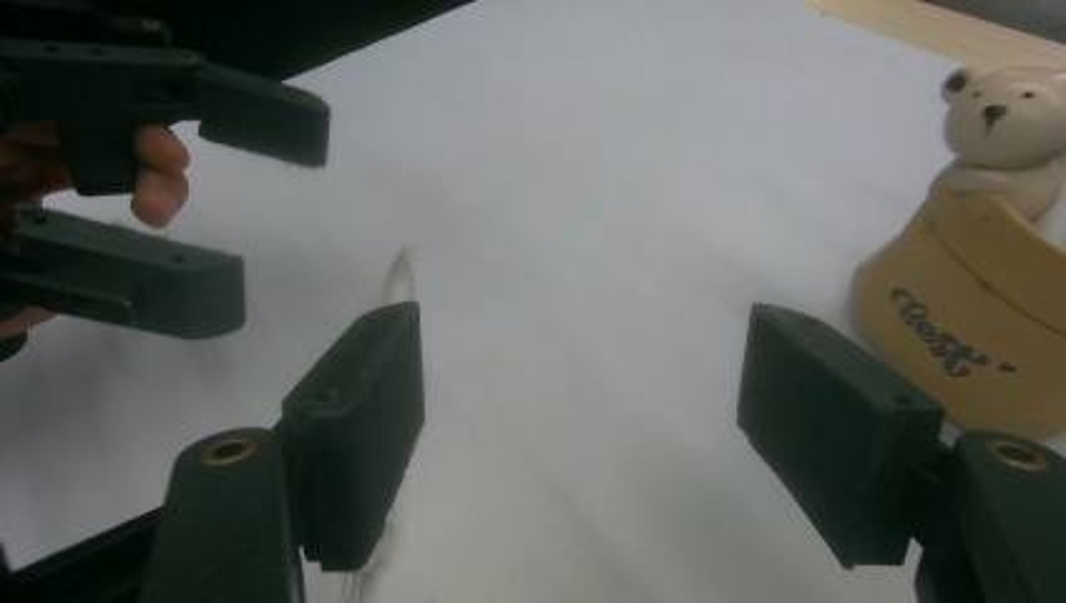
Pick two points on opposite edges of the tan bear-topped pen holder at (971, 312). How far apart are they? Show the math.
True size ~ 10.8 cm
Opposite edges: (957, 71), (957, 423)
Size in the image = 423 - 71 = 352 px
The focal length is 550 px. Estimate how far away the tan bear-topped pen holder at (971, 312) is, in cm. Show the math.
Distance from the camera = focal length * true size / size in the image = 550 * 10.8 / 352 = 16.9 cm
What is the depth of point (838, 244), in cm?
23.7
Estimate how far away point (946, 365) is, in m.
0.168
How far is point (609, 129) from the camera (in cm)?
30.2
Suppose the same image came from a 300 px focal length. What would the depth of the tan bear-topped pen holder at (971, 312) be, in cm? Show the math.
Distance from the camera = focal length * true size / size in the image = 300 * 10.8 / 352 = 9.2 cm
